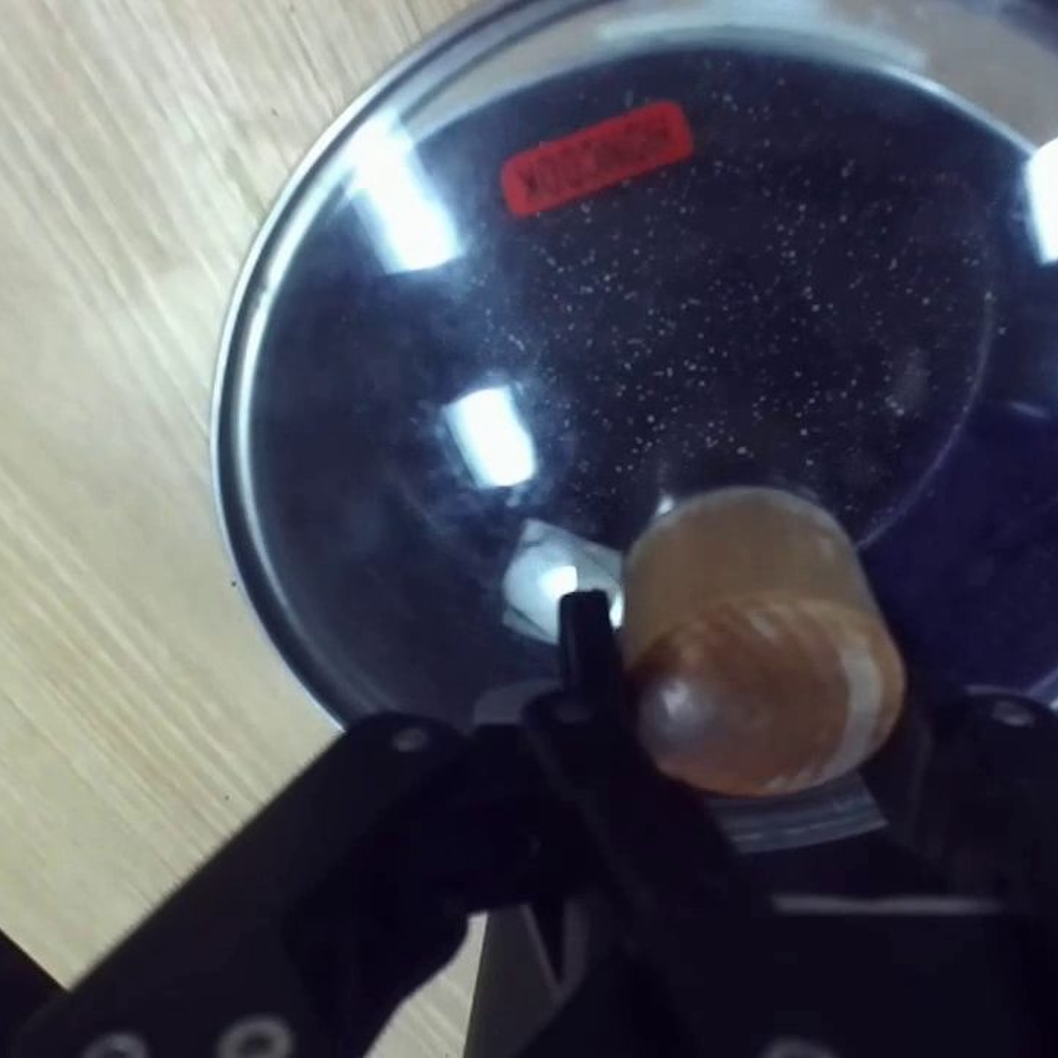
how wide would u say the knob is
[millimeters]
Just about 35 mm.
What's the distance to the lid from the camera position? [millimeters]
Approximately 175 mm.
What depth does the camera see the knob at? [millimeters]
Maybe 140 mm.
